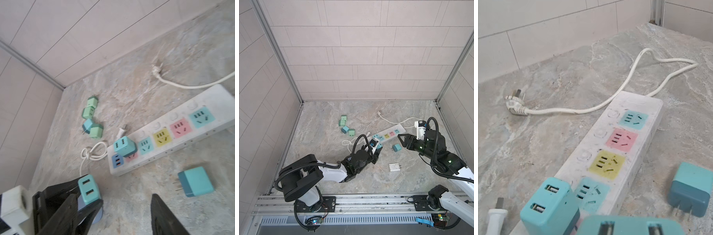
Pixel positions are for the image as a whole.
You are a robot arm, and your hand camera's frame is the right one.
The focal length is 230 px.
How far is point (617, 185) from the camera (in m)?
0.244
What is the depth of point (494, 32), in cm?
48.2
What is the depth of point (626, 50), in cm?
56.3
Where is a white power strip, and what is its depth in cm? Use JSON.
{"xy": [647, 105], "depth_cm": 35.0}
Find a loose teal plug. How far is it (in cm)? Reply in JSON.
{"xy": [692, 191], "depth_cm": 24.2}
